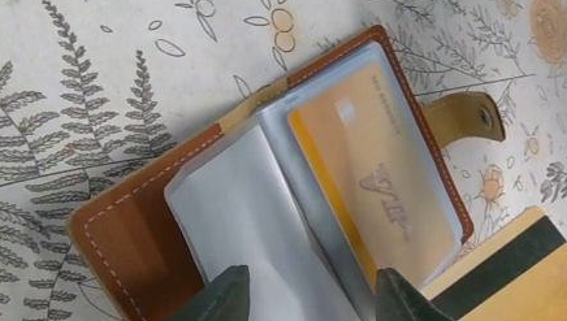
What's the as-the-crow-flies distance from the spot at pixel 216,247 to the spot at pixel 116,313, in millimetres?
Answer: around 37 millimetres
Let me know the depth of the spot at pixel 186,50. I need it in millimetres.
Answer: around 188 millimetres
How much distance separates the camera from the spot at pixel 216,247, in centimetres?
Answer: around 15.5 centimetres
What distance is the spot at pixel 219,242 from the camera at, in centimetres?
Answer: around 15.7 centimetres
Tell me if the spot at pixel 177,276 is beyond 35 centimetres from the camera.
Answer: no
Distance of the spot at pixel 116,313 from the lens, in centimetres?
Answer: around 16.2 centimetres
